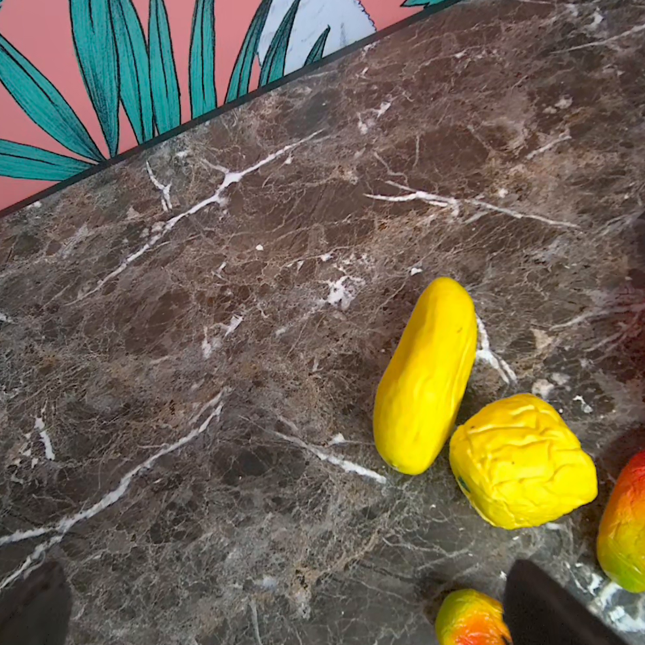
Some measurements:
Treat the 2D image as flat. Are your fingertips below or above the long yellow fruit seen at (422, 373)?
Below.
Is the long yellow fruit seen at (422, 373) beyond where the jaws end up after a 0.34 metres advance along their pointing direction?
No.
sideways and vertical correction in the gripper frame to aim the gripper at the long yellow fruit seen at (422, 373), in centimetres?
Right by 8.3 centimetres; down by 5.4 centimetres.
